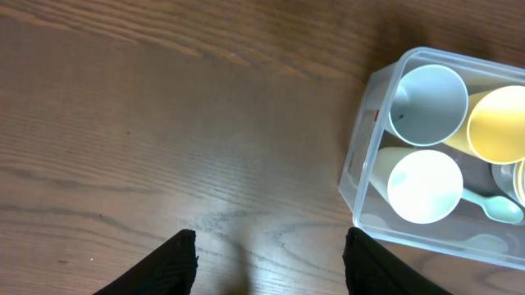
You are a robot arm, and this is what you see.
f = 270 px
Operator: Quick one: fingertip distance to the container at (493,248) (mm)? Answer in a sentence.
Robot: The distance separating the container at (493,248) from the fingertips is 325 mm.
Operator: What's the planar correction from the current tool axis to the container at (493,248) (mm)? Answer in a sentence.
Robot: Aligning the claw with the container at (493,248) in the end effector's frame takes 250 mm to the right and 154 mm down.
